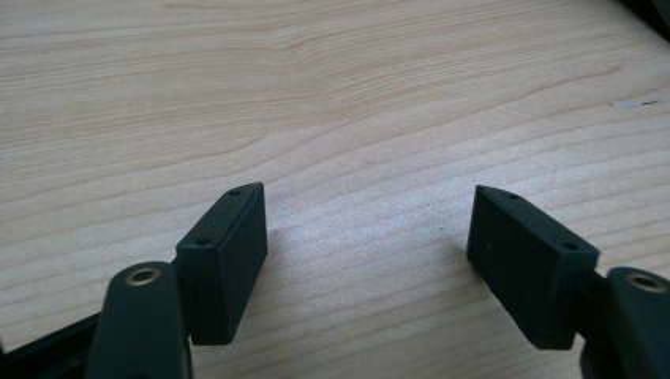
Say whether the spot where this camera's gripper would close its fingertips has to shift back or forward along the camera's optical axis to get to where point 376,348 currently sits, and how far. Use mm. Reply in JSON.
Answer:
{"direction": "back", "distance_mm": 18}

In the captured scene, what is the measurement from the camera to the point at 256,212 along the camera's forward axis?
8.6 cm

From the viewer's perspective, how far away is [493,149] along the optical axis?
0.422 ft

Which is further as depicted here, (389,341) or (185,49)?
(185,49)

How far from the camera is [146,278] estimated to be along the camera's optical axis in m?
0.065

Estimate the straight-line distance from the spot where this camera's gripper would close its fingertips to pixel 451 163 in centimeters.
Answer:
3.9

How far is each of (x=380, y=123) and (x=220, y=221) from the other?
81 mm

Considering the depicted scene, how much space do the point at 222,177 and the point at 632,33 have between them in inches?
7.79

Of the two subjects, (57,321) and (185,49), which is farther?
(185,49)

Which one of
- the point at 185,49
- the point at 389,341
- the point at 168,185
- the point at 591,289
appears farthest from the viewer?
the point at 185,49

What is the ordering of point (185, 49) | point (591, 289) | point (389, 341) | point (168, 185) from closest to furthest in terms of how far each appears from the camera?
point (591, 289), point (389, 341), point (168, 185), point (185, 49)

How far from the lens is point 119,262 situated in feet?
0.350

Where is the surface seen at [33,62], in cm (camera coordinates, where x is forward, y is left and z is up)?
(15.0, 13.2, 5.6)

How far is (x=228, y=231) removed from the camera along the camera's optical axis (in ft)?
0.232

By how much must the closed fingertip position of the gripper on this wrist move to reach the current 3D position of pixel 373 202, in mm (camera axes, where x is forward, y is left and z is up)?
(4, -4, 3)

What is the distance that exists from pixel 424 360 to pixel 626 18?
0.626ft

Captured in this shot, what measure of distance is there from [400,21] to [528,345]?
14.5 cm

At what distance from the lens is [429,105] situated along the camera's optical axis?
0.139 meters

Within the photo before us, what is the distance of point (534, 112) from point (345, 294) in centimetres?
10.5

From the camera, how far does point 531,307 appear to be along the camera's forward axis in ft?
0.230

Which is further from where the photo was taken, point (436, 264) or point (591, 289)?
point (436, 264)

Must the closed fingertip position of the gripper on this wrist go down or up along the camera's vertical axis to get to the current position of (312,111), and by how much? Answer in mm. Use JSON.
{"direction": "up", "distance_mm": 39}

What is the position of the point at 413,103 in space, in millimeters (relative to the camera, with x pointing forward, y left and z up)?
(140, -32, 35)

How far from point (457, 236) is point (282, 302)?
0.195 feet

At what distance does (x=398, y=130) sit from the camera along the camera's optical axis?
0.436ft

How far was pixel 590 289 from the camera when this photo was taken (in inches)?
2.50

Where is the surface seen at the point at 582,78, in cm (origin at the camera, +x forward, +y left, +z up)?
(14.7, -10.7, 4.8)
